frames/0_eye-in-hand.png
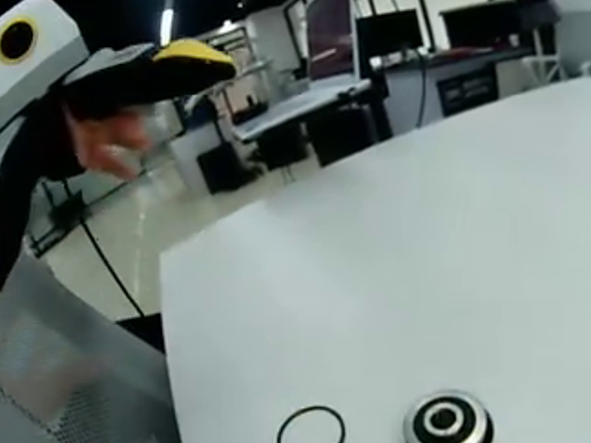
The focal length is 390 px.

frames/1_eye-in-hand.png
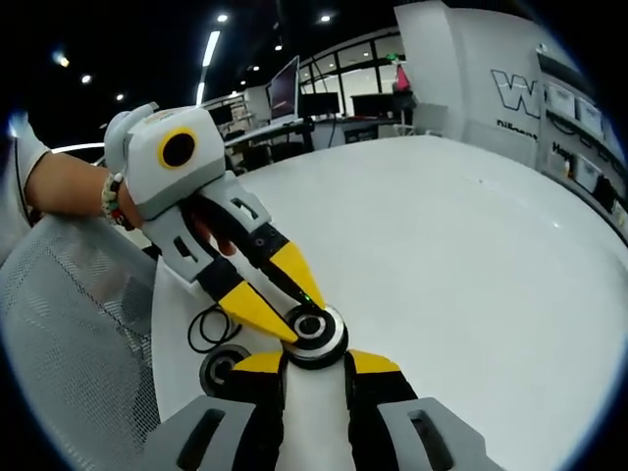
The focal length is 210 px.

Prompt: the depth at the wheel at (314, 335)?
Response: 0.12 metres

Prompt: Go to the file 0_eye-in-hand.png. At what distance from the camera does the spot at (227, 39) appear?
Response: 5.24 metres

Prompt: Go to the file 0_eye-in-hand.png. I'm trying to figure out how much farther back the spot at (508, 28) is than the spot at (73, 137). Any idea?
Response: 2.14 metres

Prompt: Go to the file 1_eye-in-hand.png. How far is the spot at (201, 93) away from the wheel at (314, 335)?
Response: 5.69 metres

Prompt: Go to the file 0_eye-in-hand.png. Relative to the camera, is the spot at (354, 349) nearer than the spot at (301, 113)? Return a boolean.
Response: true

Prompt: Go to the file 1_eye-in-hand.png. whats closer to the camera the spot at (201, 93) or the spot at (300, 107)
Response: the spot at (300, 107)

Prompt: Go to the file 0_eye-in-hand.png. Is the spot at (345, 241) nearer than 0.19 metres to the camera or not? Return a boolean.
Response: false

